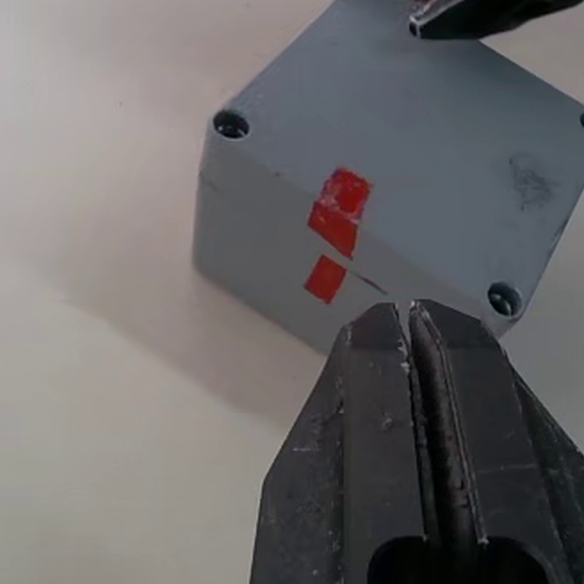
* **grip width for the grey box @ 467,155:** 8 cm
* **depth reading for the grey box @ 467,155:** 16 cm
